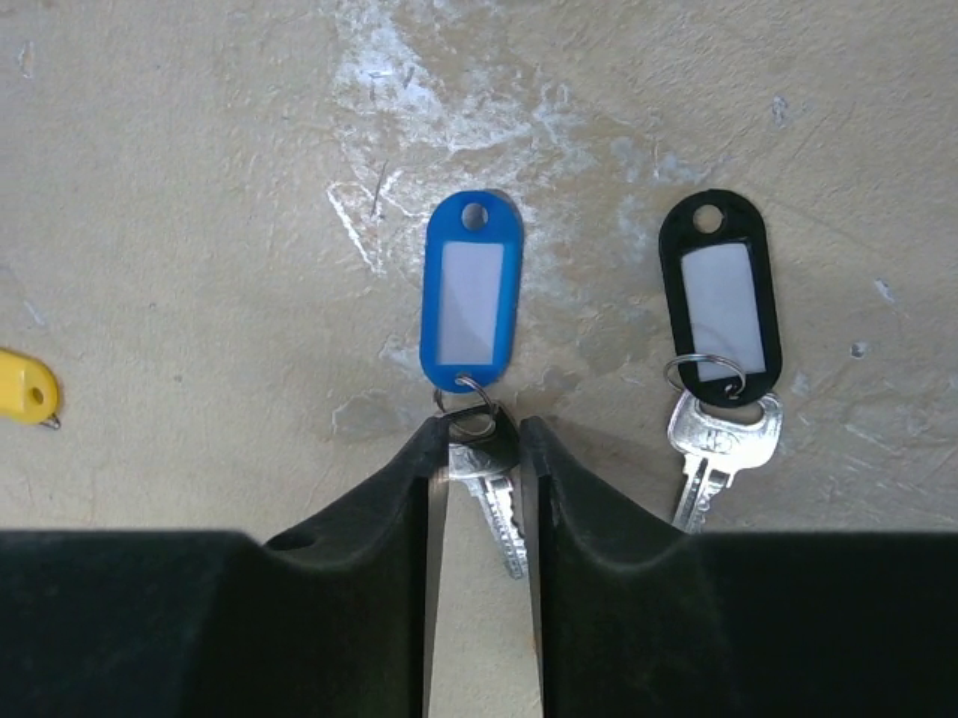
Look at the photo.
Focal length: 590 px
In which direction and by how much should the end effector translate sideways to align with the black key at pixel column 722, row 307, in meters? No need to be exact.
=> From here, 0.05 m right.
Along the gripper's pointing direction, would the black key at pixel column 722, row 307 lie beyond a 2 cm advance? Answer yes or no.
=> no
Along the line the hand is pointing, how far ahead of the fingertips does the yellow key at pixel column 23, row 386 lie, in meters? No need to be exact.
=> Approximately 0.03 m.
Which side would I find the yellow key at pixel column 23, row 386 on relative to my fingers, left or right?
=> Should be left.
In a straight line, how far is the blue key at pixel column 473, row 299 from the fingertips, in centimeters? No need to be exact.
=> Around 3 cm, I'd say.
